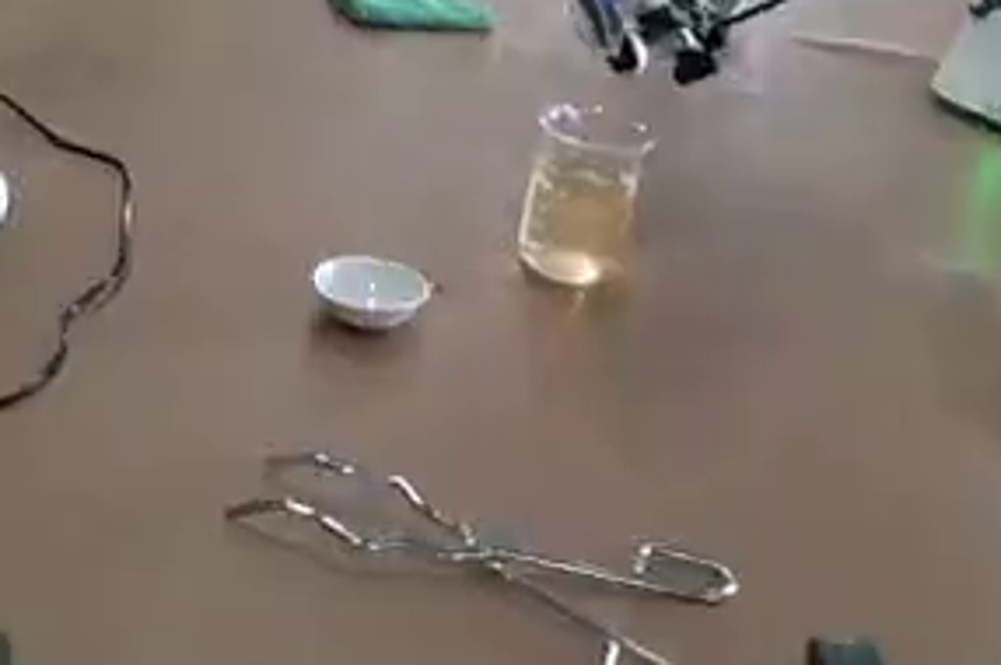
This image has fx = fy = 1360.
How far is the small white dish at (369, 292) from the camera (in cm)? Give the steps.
Physical span ~ 6.4 cm
Opposite edges: (311, 282), (421, 304)
Span in pixels = sqrt((421 - 311)**2 + (304 - 282)**2) = 112 px
Depth = focal length * physical span / span in pixels = 1360 * 6.4 / 112 = 77.7 cm
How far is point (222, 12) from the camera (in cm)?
124.1
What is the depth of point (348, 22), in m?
1.27
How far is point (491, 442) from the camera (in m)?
0.70
